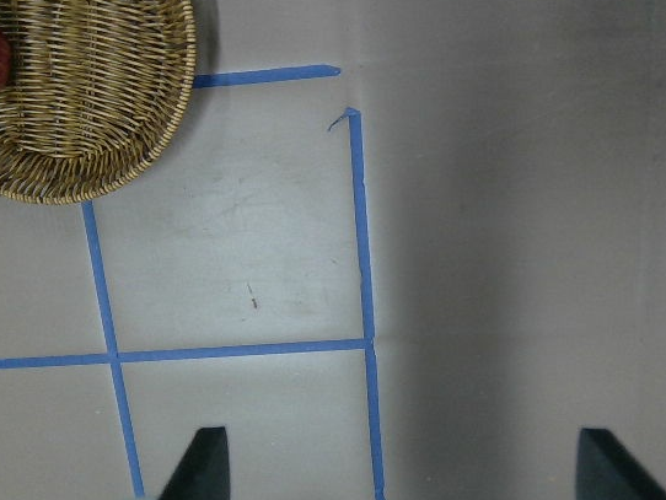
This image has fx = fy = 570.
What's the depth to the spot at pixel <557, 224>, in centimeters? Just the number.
47.9
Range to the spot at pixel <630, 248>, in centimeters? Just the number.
47.9
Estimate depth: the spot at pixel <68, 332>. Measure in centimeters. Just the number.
53.3
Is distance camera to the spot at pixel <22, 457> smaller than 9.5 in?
no
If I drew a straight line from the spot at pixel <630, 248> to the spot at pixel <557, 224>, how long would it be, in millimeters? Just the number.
67
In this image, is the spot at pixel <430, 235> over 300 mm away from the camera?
yes
